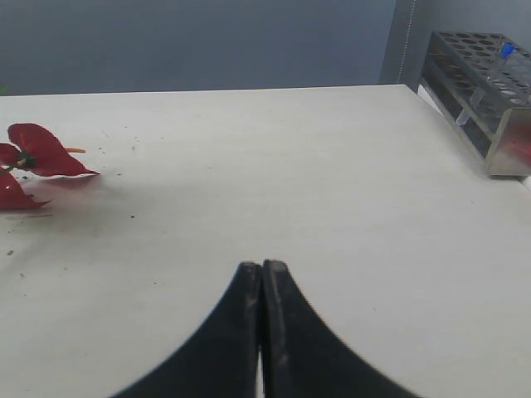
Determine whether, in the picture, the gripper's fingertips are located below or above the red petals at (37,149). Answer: Below
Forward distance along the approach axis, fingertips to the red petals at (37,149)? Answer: 0.287 meters
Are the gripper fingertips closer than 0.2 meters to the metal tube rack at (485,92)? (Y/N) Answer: N
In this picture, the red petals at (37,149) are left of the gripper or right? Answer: Left
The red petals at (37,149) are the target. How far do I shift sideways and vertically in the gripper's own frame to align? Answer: Left by 0.216 meters / down by 0.039 meters
